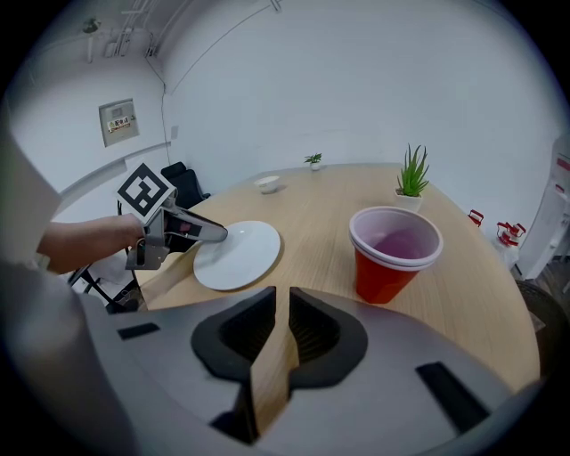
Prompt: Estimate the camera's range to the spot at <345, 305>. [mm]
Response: 72

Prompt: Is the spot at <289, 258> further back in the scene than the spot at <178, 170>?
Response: No.

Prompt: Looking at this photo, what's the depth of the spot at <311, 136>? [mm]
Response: 814

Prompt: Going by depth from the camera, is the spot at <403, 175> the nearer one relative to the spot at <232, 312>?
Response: No.

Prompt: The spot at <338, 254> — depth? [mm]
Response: 185

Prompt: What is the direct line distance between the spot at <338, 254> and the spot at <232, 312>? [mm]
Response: 163

